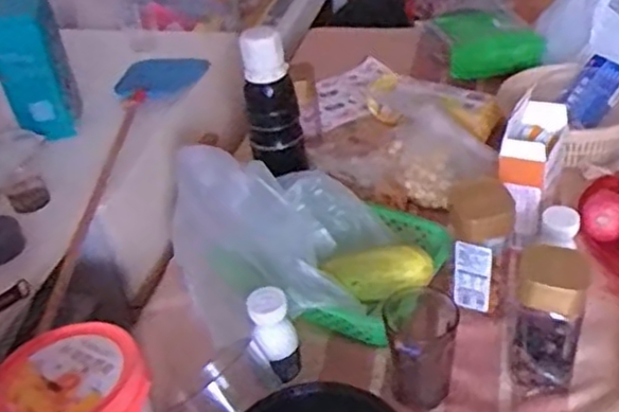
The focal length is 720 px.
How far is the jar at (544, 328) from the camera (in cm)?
71.0
